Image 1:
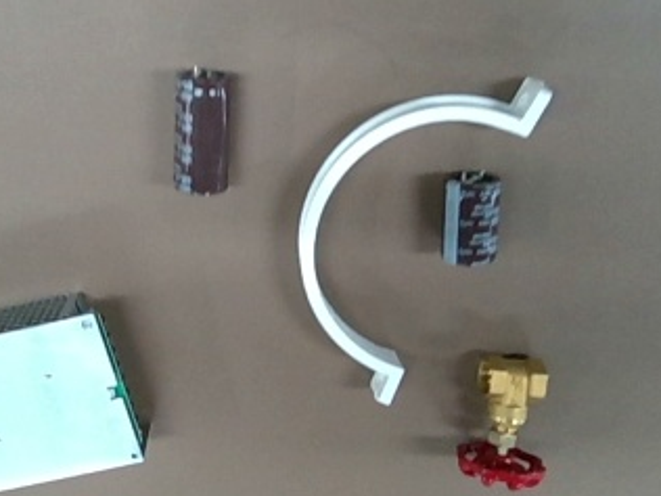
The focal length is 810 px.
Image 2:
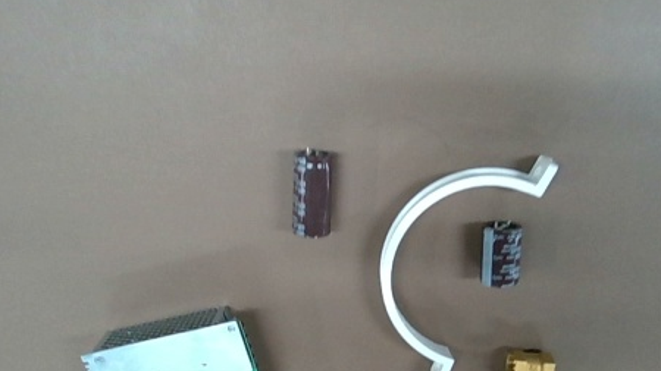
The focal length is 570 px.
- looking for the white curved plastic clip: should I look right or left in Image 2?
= right
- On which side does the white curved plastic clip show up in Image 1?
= right
